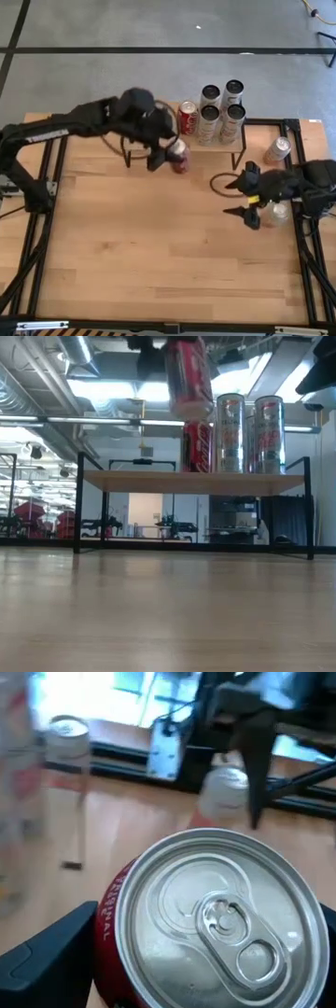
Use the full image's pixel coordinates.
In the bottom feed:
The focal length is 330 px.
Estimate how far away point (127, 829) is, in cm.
52.5
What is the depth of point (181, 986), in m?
0.072
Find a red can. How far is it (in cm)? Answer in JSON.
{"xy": [210, 942], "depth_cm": 7.4}
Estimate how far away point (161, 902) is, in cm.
8.0
